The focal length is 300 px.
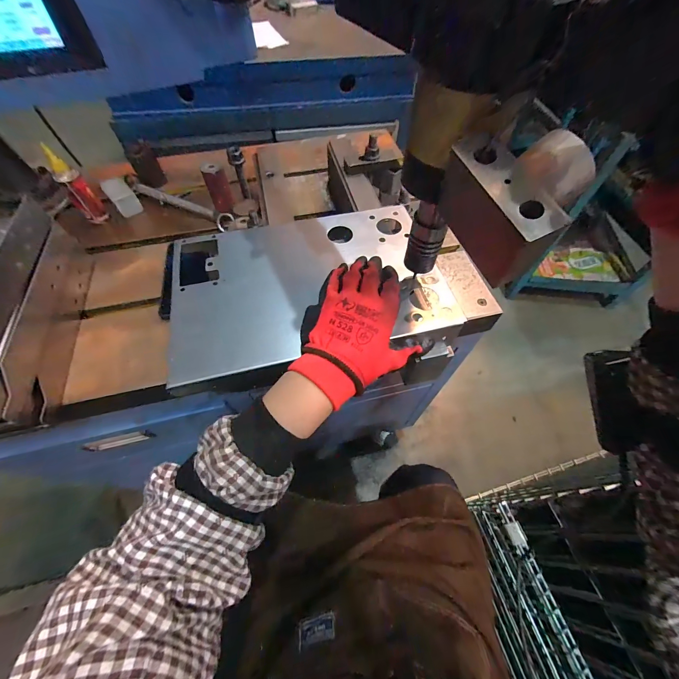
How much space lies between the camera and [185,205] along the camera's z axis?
599 millimetres

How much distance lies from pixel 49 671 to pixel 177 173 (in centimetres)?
80.2

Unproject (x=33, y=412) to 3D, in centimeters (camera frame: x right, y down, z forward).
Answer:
(-36.9, 8.8, 35.9)

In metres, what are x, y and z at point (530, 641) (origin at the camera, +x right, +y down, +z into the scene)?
(0.372, 0.588, 0.581)

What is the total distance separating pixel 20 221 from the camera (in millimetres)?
392

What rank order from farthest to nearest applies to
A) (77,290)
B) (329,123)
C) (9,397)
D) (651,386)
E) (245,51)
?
1. (329,123)
2. (245,51)
3. (77,290)
4. (9,397)
5. (651,386)

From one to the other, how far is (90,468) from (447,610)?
63.11 inches

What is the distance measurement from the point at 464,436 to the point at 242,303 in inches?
41.82

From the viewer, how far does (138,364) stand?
441 millimetres

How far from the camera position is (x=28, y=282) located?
386 millimetres

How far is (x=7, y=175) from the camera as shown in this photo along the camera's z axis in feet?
2.035

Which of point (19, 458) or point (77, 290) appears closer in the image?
point (77, 290)

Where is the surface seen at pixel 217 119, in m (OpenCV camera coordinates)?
(-0.425, -0.765, 1.035)

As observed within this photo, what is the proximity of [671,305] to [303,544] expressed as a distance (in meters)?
0.530

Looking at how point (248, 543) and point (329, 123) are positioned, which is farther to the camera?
point (329, 123)

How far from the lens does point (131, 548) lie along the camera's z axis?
0.671 feet

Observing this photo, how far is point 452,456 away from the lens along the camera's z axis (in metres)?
1.094

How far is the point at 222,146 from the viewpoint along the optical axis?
1093 millimetres

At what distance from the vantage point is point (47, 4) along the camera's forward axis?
44.5cm

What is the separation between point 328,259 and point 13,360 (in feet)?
1.266

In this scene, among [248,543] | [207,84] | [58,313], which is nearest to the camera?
[248,543]

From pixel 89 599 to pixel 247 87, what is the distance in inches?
49.85

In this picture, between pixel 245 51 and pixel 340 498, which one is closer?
pixel 245 51
